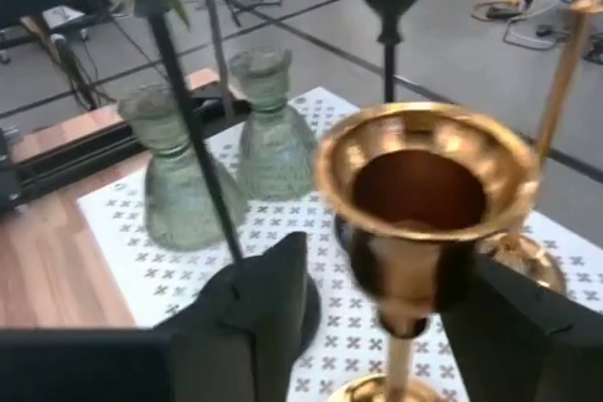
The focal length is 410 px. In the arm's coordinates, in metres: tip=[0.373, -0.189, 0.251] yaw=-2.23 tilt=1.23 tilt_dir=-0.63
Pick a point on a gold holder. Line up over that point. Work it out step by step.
Gold holder: at (418, 204)
Spot straight below the gripper: (371, 250)
Error right in the picture: about 0.010 m
Error up in the picture: about -0.005 m, after correcting for the viewing angle (in raw pixels, the point is above the landing spot)
Picture right, in the arm's axes = (cos(yaw), sin(yaw)) = (cos(-2.23), sin(-2.23)) = (-0.612, -0.790)
Picture up, in the arm's axes = (-sin(yaw), cos(yaw)) = (0.790, -0.612)
Move = error right * picture right + error up * picture up = 0.010 * (-0.612, -0.790) + (-0.005) * (0.790, -0.612) = (-0.010, -0.005) m
New position = tip + move = (0.373, -0.189) + (-0.010, -0.005) = (0.363, -0.194) m
Length of the move = sqrt((-0.010)^2 + (-0.005)^2) = 0.011 m
Lined up before the move (within 0.02 m)? 0.011 < 0.02, so yes
